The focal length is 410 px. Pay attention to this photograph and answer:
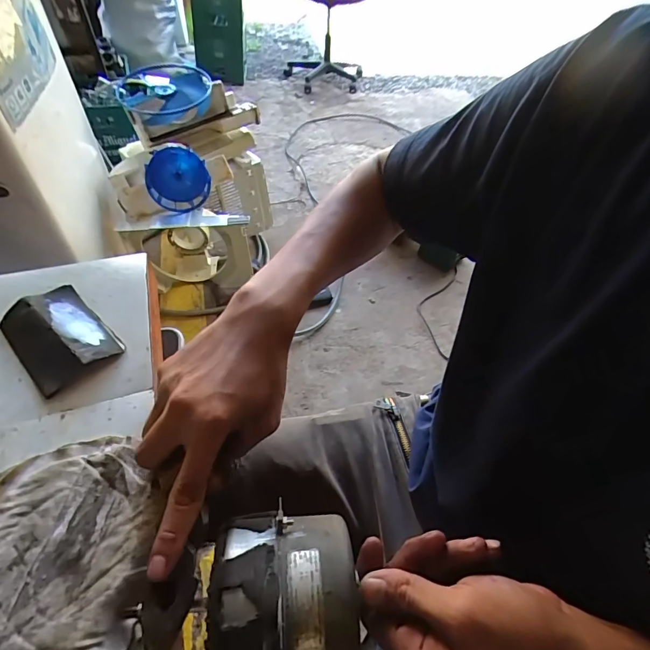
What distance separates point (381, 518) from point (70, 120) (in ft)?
4.01

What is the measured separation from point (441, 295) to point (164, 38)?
6.619 ft

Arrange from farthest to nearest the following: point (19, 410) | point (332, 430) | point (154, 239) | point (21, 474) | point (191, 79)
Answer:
point (154, 239) > point (191, 79) > point (332, 430) > point (19, 410) > point (21, 474)

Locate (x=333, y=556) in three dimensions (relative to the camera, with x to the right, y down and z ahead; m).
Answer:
(0.006, 0.144, 0.255)

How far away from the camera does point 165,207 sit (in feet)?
3.90

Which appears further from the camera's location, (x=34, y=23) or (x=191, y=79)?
(x=191, y=79)

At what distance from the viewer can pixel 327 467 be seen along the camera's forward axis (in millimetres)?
494

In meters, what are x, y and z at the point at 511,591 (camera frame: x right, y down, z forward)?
(0.113, 0.161, 0.247)

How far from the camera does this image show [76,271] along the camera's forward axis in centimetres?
44.4

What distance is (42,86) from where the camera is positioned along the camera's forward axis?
2.934 feet

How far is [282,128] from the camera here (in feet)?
7.05

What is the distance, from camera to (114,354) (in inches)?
14.89

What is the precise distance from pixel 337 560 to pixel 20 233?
3.303ft

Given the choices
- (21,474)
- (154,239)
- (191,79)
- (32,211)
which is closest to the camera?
(21,474)

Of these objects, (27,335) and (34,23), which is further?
(34,23)

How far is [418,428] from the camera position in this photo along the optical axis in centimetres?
50.7

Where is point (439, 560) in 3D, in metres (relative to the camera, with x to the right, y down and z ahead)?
(0.078, 0.160, 0.278)

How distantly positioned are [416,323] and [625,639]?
1.18 m

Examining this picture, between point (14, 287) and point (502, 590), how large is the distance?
508 mm

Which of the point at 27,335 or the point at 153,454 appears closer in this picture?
the point at 153,454

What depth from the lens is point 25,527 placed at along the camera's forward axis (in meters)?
0.29

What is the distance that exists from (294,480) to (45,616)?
0.856 ft

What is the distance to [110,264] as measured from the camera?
0.46 metres
